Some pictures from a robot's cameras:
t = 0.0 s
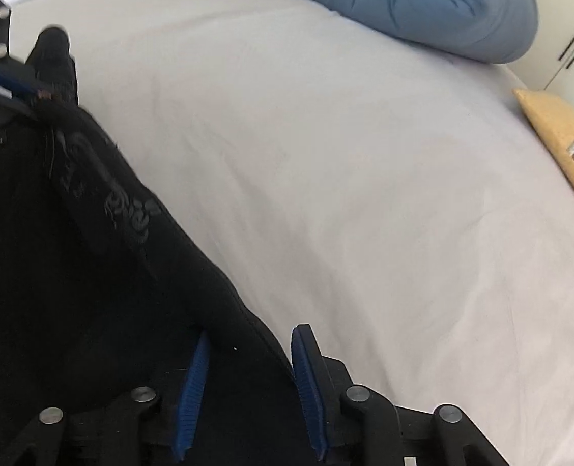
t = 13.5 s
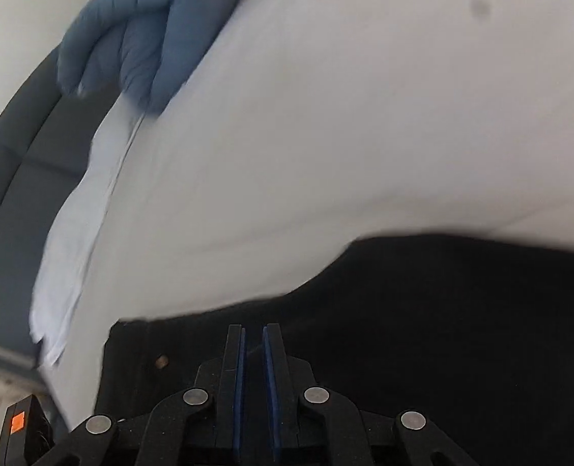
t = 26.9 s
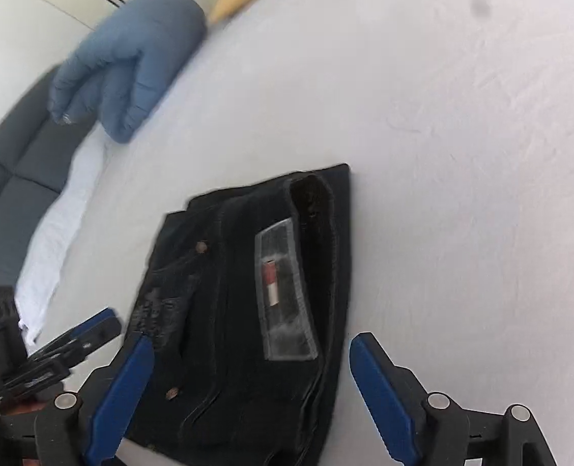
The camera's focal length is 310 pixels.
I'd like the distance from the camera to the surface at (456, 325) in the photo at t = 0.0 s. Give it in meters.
0.277

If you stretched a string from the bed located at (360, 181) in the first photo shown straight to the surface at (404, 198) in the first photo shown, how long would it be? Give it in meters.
0.054

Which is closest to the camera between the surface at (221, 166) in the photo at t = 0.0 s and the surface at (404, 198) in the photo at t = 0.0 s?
surface at (221, 166) in the photo at t = 0.0 s

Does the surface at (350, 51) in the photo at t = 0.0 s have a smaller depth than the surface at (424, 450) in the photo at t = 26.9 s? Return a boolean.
false

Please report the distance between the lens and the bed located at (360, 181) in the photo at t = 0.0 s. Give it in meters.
0.321

